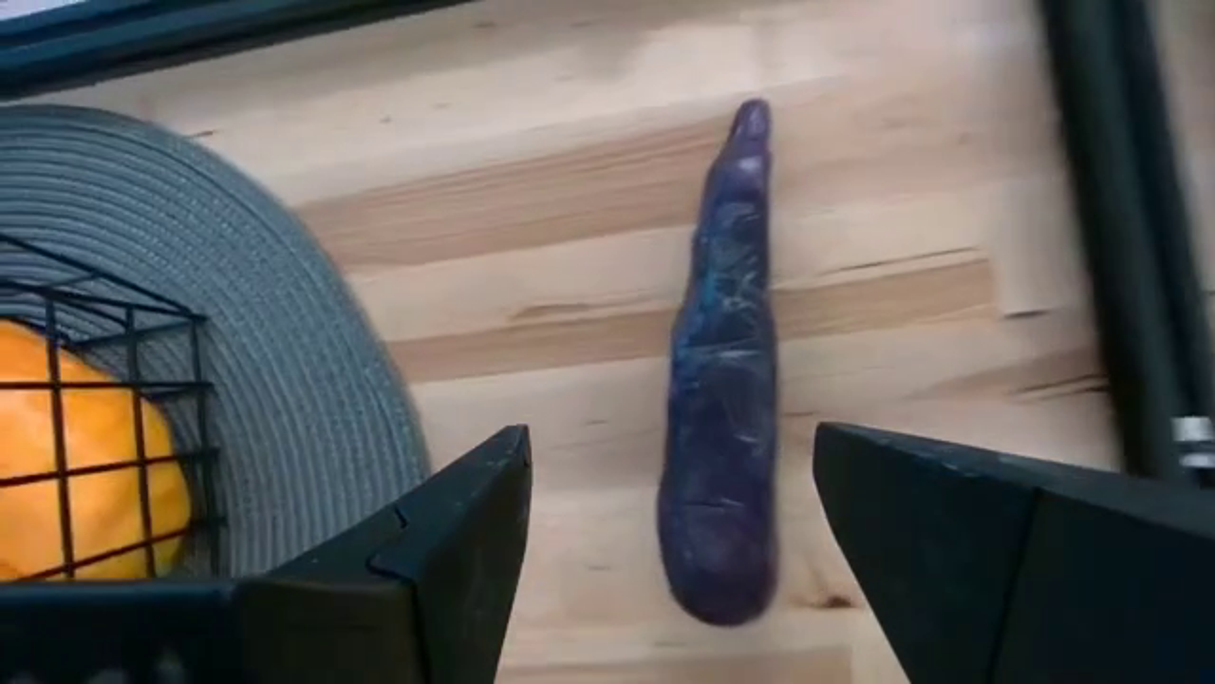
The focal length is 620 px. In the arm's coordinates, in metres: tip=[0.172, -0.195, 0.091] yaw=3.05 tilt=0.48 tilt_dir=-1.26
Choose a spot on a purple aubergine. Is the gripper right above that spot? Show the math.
Purple aubergine: at (724, 380)
Where the gripper would land: (703, 424)
Gap right in the picture: about 0.006 m
Gap up in the picture: about 0.013 m
Picture right, in the arm's axes = (cos(yaw), sin(yaw)) = (cos(3.05), sin(3.05)) = (-0.996, 0.091)
Picture up, in the arm's axes = (-sin(yaw), cos(yaw)) = (-0.091, -0.996)
Move = gap right * picture right + gap up * picture up = 0.006 * (-0.996, 0.091) + 0.013 * (-0.091, -0.996) = (-0.007, -0.012) m
New position = tip + move = (0.172, -0.195) + (-0.007, -0.012) = (0.165, -0.207) m
Distance to move = sqrt((-0.007)^2 + (-0.012)^2) = 0.014 m
Lined up (within 0.02 m)? 0.014 < 0.02, so yes
